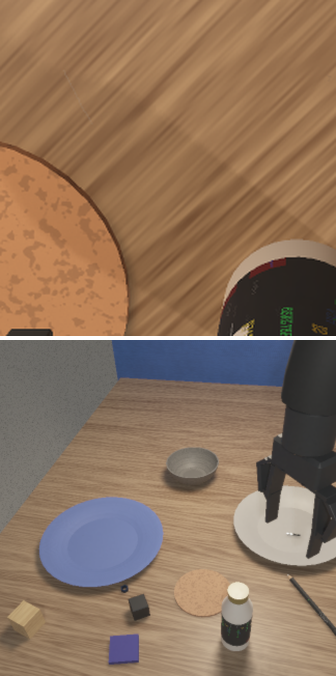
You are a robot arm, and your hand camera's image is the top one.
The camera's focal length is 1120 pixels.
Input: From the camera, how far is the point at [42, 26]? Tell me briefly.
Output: About 33.6 centimetres from the camera.
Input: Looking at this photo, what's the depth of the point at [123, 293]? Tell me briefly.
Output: Depth: 35.3 centimetres.
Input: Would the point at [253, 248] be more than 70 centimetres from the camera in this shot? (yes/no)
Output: No
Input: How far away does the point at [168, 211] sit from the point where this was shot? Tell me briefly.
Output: Somewhere near 34.8 centimetres.
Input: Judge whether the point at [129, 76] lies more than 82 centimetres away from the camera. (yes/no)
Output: No
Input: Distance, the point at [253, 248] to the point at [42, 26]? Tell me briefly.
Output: Around 9.2 centimetres.
